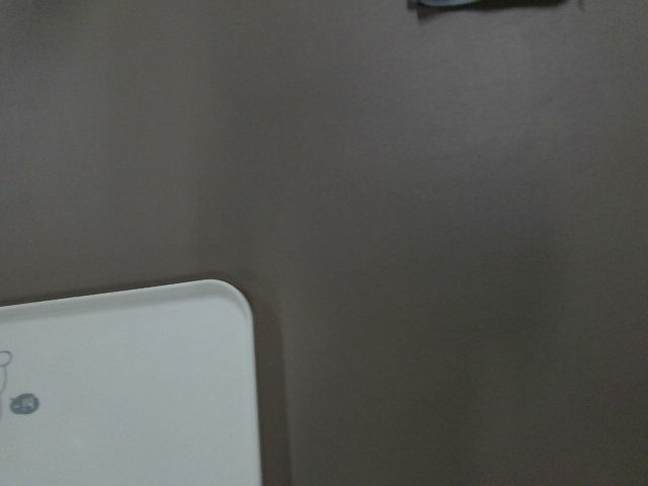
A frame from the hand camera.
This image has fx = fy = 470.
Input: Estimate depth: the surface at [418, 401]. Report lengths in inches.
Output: 12.0 in
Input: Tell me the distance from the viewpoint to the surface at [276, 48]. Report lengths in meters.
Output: 0.370 m
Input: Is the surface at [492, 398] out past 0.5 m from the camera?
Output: no
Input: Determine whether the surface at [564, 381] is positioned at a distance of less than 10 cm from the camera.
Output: no
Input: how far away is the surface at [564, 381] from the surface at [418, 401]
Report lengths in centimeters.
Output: 9.0 cm
